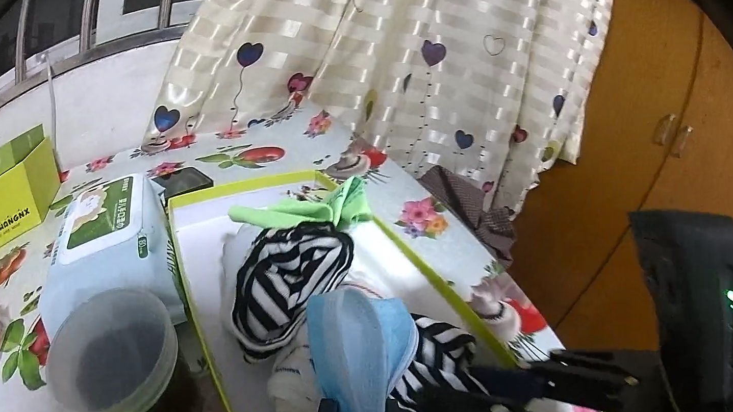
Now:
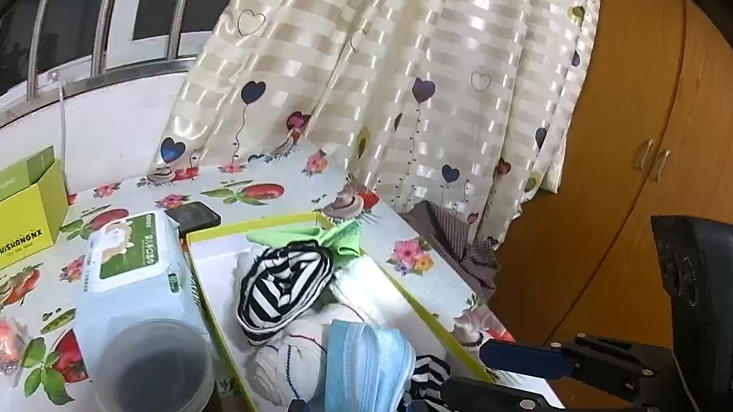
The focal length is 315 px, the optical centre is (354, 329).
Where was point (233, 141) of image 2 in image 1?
[231, 106]
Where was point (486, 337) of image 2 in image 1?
[508, 309]
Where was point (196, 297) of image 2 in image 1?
[171, 263]
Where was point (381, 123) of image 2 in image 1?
[389, 84]
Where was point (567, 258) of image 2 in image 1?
[586, 232]
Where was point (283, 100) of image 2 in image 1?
[283, 62]
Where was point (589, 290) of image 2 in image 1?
[609, 266]
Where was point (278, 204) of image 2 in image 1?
[277, 166]
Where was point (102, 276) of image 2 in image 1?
[70, 245]
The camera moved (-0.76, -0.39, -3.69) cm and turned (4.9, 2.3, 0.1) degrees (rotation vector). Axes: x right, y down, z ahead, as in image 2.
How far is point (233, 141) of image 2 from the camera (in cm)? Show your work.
Match in image 1: (231, 106)
Lens distortion: too large to triangulate
Depth by eye ≈ 45.7 cm
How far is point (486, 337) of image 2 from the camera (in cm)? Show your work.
Match in image 1: (508, 309)
Lens distortion: too large to triangulate
Depth by eye ≈ 29.1 cm
